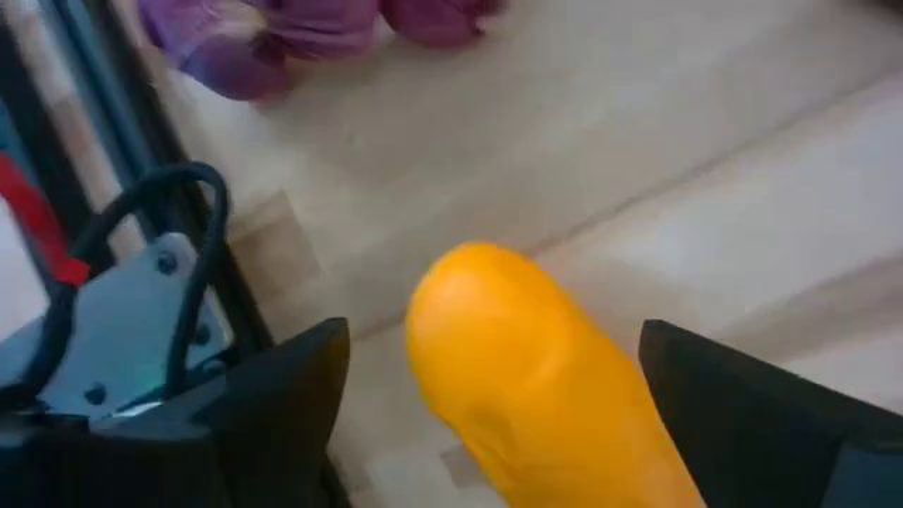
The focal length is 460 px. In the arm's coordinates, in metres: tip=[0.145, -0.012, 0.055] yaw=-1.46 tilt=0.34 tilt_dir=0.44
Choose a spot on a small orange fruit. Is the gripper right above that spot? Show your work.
Small orange fruit: pixel (543, 374)
Spot straight below the gripper: (500, 319)
Gap right in the image ≈ 0.012 m
Gap up in the image ≈ -0.015 m
Image right, in the arm's axes = (cos(yaw), sin(yaw)) = (cos(-1.46), sin(-1.46)) = (0.111, -0.994)
Image up, in the arm's axes = (-sin(yaw), cos(yaw)) = (0.994, 0.111)
Move = gap right × image right + gap up × image up = 0.012 × (0.111, -0.994) + (-0.015) × (0.994, 0.111) = (-0.014, -0.014) m
Target = tip + move = (0.145, -0.012) + (-0.014, -0.014) = (0.131, -0.026) m
Distance to move = √((-0.014)² + (-0.014)²) = 0.01980 m
Lined up (within 0.02 m)? 0.01980 < 0.02, so yes
